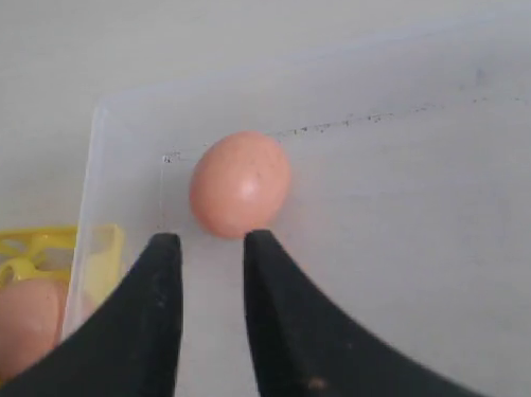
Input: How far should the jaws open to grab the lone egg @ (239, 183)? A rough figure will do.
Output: About 5 cm.
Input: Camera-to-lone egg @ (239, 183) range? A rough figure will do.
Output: Roughly 23 cm from the viewpoint.
